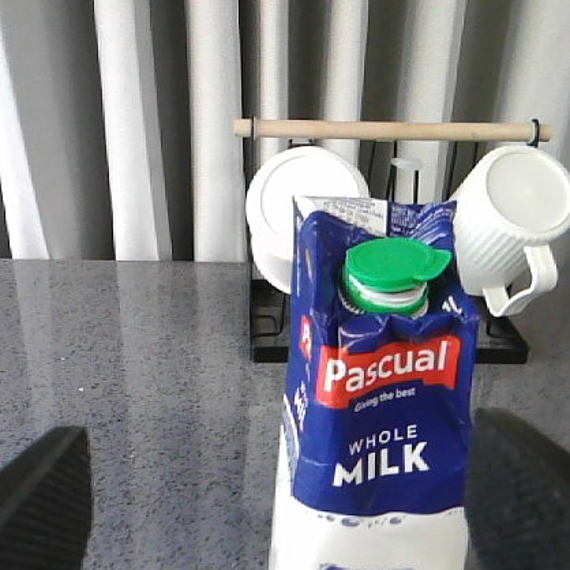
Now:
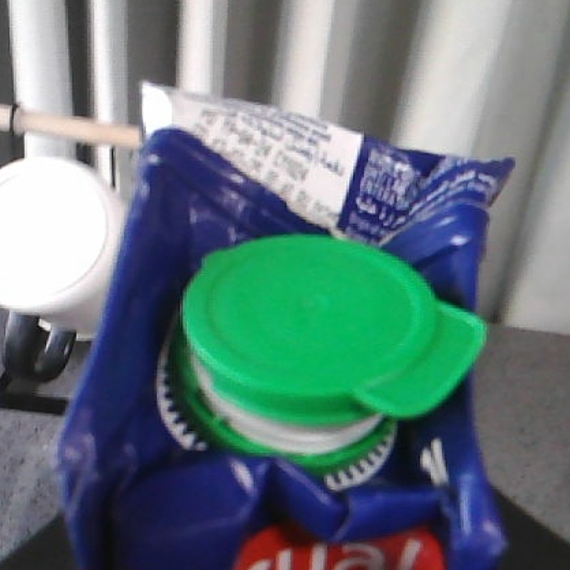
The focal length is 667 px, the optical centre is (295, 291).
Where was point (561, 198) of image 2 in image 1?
out of view
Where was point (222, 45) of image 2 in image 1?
[366, 56]
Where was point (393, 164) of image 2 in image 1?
moved
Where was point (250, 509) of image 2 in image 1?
on the gripper
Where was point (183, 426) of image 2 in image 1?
moved
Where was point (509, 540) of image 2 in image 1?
on the gripper
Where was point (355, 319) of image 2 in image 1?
moved
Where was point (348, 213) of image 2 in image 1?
moved
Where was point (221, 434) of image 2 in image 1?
moved
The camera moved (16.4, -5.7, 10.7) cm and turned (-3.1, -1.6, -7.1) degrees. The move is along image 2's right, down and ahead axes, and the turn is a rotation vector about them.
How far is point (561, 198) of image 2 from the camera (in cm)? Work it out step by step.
Same point in image 1: out of view, so can't triangulate
Estimated depth ≈ 56.3 cm
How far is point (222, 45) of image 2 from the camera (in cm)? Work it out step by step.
Same point in image 1: (366, 56)
Lens distortion: small
With the camera's turn undone = (366, 56) rotated by (3.1, 1.6, 7.1) degrees = (418, 26)
Parallax in x = 418 - 222 = 196 px
Pixels from centre = 418 - 295 = 123 px
Depth = (focal length * move right - pixels from centre * move ahead) / parallax = (667 * 16.4 - 123 * 10.7) / 196 = (10938.8 - 1316.1) / 196 = 9622.7 / 196 = 49.1 cm
